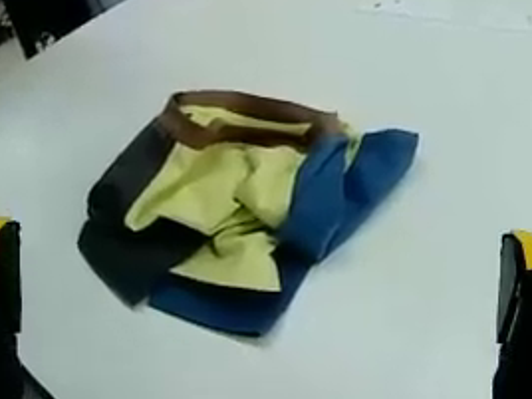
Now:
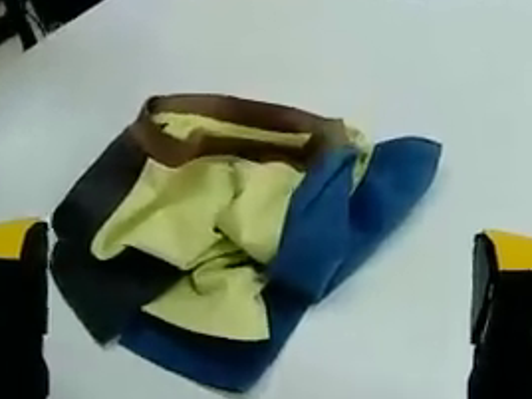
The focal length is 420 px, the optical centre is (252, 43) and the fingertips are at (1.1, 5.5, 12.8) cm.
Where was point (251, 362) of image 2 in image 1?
[267, 310]
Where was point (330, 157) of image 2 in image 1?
[326, 143]
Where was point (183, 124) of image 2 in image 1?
[204, 114]
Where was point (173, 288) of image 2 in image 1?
[197, 252]
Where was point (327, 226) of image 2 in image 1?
[326, 197]
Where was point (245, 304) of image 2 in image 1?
[261, 261]
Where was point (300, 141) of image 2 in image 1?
[301, 130]
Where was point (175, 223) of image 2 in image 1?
[200, 195]
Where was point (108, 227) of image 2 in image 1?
[141, 201]
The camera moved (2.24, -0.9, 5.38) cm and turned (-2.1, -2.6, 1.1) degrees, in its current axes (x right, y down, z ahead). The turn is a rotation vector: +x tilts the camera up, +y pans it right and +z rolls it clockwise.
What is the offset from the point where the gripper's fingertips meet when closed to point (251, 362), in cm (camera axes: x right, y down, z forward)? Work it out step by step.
In image 1: (267, 310)
Lens distortion: too large to triangulate
Depth ≈ 17.3 cm
Right of the camera ≈ -0.1 cm
Down from the camera ≈ 16.6 cm
Offset = (right, down, depth) - fingertips = (-0.1, 16.6, 17.3) - (1.1, 5.5, 12.8) = (-1.2, 11.1, 4.5) cm
Would the fingertips close on that exact spot? no
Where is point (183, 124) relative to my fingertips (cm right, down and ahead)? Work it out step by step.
In image 1: (204, 114)
Lens distortion: small
With the camera's turn undone = (204, 114) rotated by (2.1, 2.6, -1.1) degrees = (225, 99)
Disparity in x = 225 - 183 = 42 px
Pixels from centre = 225 - 252 = -27 px
Depth = (focal length × move right - pixels from centre × move ahead) / disparity = (420 × 2.24 - (-27) × 5.38) / 42 = (940.8 - (-145.26)) / 42 = 1086.06 / 42 = 25.9 cm
Right of the camera ≈ -4.4 cm
Down from the camera ≈ 5.1 cm
Offset = (right, down, depth) - fingertips = (-4.4, 5.1, 25.9) - (1.1, 5.5, 12.8) = (-5.5, -0.4, 13.1) cm
Would the fingertips close on that exact spot? no
